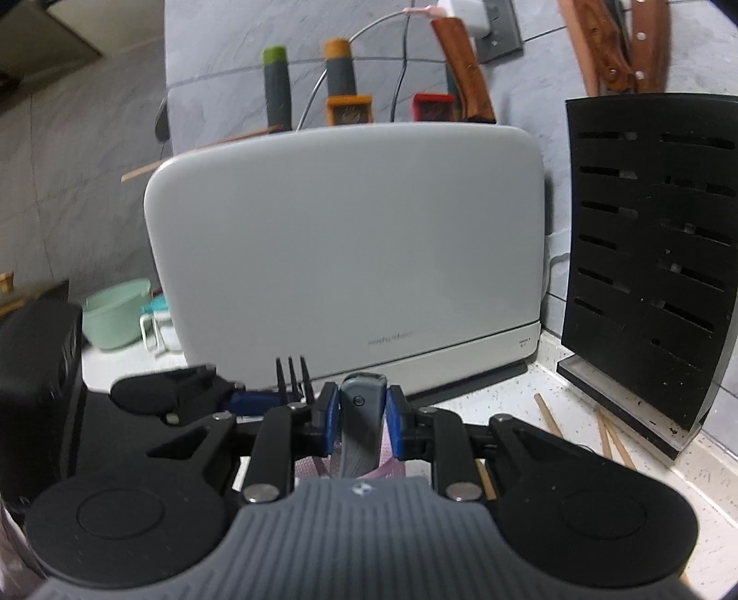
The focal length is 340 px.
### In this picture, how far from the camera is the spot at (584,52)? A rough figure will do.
Roughly 18cm

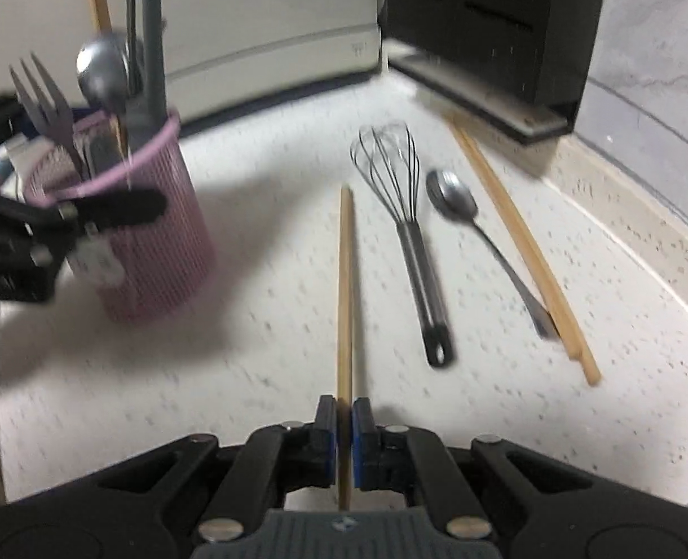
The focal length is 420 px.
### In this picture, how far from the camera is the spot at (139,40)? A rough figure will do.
Roughly 16cm

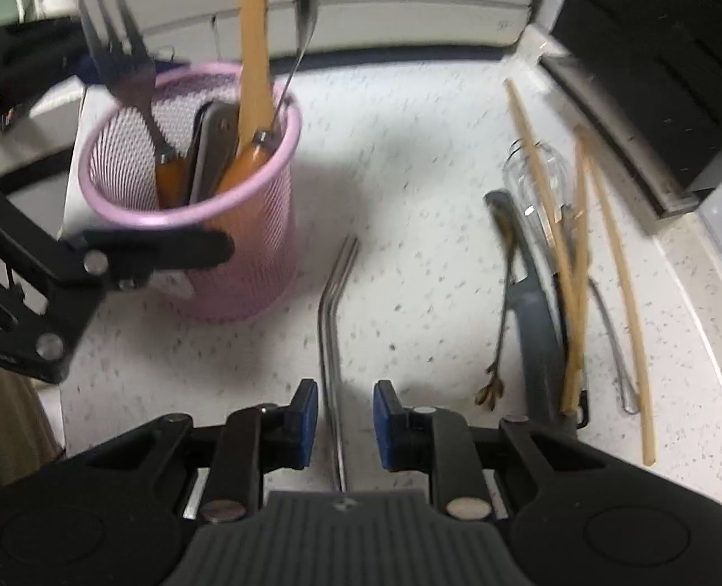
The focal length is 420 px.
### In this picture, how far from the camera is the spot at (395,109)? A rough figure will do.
Roughly 30cm

